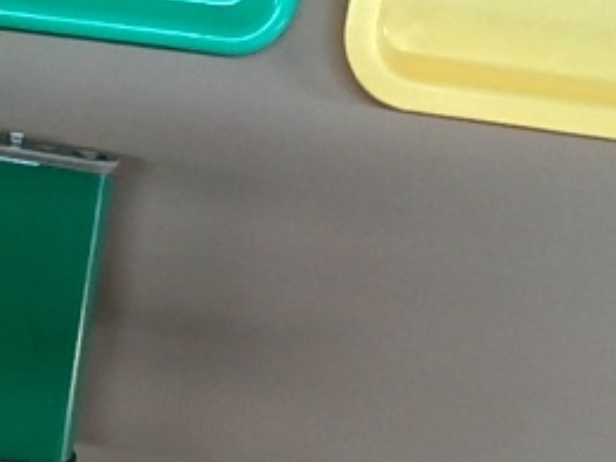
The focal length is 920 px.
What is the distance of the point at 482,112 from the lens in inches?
18.18

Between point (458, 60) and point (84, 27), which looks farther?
point (458, 60)

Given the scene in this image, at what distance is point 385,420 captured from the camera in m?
0.528

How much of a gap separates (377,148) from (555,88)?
0.292 ft

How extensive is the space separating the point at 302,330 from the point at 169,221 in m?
0.095

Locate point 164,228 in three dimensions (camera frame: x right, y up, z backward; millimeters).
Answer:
(-76, 1, -480)

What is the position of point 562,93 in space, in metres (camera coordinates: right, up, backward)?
(0.121, 0.066, -0.473)

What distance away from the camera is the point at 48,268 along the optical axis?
40.7cm

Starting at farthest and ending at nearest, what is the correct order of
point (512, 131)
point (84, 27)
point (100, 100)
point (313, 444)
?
1. point (313, 444)
2. point (512, 131)
3. point (100, 100)
4. point (84, 27)

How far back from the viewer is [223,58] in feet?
1.510

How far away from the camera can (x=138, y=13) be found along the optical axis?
436 mm

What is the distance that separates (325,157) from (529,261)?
0.409ft

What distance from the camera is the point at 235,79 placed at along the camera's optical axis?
1.523 ft

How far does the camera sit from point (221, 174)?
1.563 ft

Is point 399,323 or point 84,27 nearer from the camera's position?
point 84,27

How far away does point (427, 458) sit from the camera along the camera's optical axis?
1.767 feet

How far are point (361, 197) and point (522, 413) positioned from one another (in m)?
0.159

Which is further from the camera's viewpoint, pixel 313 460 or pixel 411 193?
pixel 313 460

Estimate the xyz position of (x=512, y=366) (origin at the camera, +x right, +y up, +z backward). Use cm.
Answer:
(11.1, -7.5, -52.8)

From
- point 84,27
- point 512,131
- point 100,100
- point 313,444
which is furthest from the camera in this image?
point 313,444

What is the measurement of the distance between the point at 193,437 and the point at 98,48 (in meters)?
0.222

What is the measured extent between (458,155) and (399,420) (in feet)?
0.503

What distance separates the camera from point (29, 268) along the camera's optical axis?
405 mm
